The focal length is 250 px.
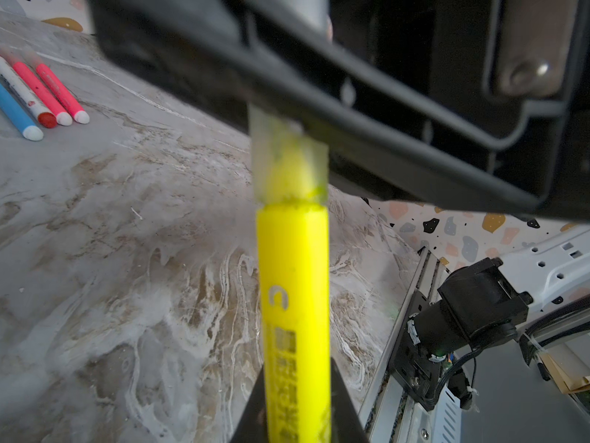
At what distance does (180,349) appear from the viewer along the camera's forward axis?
21.5 centimetres

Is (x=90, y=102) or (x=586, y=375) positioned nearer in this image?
(x=90, y=102)

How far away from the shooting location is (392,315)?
393 millimetres

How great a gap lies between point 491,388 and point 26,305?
0.60m

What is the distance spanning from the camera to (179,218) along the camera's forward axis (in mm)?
307

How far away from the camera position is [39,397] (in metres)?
0.16

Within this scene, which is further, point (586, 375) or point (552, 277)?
point (586, 375)

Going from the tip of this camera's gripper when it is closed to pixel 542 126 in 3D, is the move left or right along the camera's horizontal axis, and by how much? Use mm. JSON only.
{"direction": "right", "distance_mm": 50}

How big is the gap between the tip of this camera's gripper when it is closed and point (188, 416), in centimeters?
15.3

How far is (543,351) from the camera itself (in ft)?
1.74

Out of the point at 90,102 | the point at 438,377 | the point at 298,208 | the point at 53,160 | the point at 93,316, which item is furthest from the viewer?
the point at 90,102

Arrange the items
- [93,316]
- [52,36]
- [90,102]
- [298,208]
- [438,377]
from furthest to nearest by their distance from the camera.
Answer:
[52,36], [90,102], [438,377], [93,316], [298,208]

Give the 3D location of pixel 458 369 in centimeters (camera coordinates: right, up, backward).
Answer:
(26.6, -22.4, -38.4)

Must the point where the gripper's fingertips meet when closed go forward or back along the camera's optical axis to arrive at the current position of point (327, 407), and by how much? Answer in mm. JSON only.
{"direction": "back", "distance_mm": 33}

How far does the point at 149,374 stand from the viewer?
0.19 m

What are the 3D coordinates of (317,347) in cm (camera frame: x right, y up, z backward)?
(0.5, -2.7, -5.5)

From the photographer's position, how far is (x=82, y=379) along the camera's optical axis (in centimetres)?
17.4

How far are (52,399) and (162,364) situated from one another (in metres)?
0.06

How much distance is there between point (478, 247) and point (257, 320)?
1.912 ft

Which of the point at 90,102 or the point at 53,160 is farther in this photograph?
the point at 90,102

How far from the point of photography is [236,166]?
0.44 metres

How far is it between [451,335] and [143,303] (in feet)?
1.21

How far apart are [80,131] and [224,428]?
349 millimetres

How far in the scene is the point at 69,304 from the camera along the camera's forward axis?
199 millimetres

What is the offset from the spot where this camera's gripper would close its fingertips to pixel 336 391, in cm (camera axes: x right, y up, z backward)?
(1.0, 0.8, 2.0)

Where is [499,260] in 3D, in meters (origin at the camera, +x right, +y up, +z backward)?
(0.258, -0.046, -0.303)

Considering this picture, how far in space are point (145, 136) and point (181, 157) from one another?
53 mm
